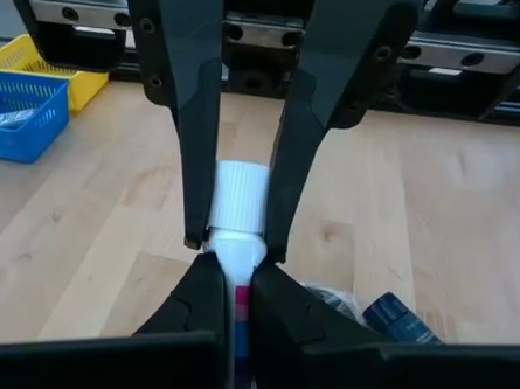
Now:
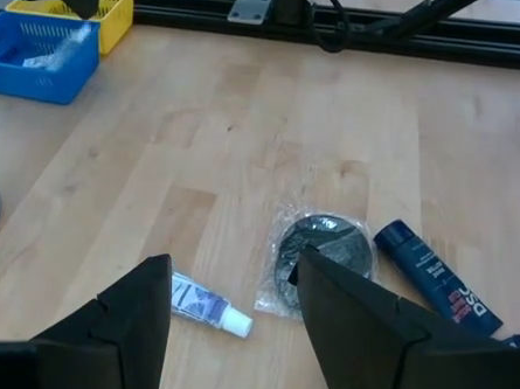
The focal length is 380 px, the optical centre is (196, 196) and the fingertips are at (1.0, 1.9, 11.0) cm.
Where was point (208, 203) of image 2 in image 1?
[178, 274]
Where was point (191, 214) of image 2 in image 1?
[159, 286]
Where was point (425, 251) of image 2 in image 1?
[422, 331]
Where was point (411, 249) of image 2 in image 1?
[406, 328]
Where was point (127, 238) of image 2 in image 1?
[87, 315]
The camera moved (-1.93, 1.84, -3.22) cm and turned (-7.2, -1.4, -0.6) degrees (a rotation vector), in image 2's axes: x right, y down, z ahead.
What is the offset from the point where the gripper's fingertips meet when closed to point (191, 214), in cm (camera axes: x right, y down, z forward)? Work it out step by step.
Match in image 1: (159, 286)
Lens distortion: small
Corrected for the turn = (159, 286) rotated by (7.2, 1.4, 0.6) degrees = (168, 236)
Shift in x = 168 - 191 = -23 px
Pixels from centre = 168 - 196 = -28 px
Depth = (focal length × move right - pixels from centre × move ahead) / shift = (380 × (-1.93) - (-28) × (-3.22)) / (-23) = (-733.4 - 90.16) / (-23) = -823.56 / (-23) = 35.8 cm
Right of the camera = (x - centre x) × depth / focal length = (191 - 196) × 35.8 / 380 = -0.5 cm
Down from the camera = (y - centre y) × depth / focal length = (214 - 196) × 35.8 / 380 = 1.7 cm
From the fingertips = (right, down, depth) - fingertips = (-0.5, 1.7, 35.8) - (1.0, 1.9, 11.0) = (-1.5, -0.2, 24.8) cm
Would closing now pinch that exact spot? no
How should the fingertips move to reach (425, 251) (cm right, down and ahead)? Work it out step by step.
Match in image 1: (422, 331)
Lens distortion: small
Corrected for the turn = (422, 331) rotated by (7.2, 1.4, 0.6) degrees = (425, 283)
Shift in y = 283 - 251 = 32 px
Pixels from centre = 283 - 196 = 87 px
Depth = (focal length × move down - pixels from centre × move ahead) / shift = (380 × 1.84 - 87 × (-3.22)) / 32 = (699.2 - (-280.14)) / 32 = 979.34 / 32 = 30.6 cm
Right of the camera ≈ 18.7 cm
Down from the camera ≈ 4.5 cm
From the fingertips = (right, down, depth) - fingertips = (18.7, 4.5, 30.6) - (1.0, 1.9, 11.0) = (17.7, 2.6, 19.6) cm
Would closing now pinch that exact spot? no
